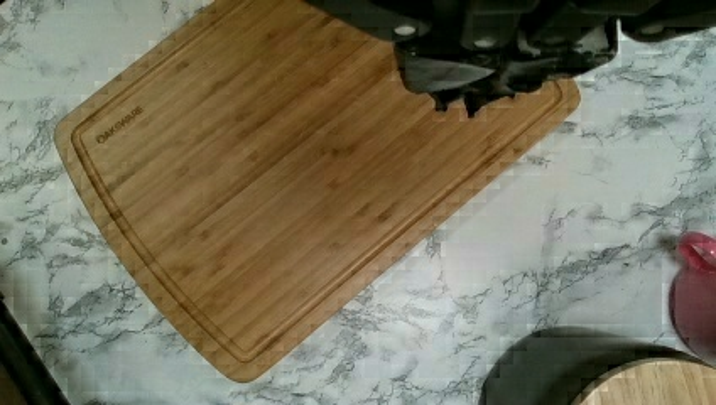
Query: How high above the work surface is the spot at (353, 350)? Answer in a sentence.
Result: Its height is 0.0 cm.
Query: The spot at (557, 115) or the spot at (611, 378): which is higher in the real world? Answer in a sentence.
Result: The spot at (611, 378) is higher.
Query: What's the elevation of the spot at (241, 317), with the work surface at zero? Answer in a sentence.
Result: Its height is 1.6 cm.
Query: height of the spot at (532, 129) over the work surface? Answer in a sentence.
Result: Its height is 1.6 cm.
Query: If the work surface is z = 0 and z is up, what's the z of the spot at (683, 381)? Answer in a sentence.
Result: It's 14.6 cm up.
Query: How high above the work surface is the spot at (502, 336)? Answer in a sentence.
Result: It's 0.0 cm up.
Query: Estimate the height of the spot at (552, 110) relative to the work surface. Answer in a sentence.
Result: Its height is 1.7 cm.
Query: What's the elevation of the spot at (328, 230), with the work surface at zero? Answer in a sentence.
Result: Its height is 1.5 cm.
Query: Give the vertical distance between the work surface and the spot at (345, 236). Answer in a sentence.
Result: It's 1.6 cm up.
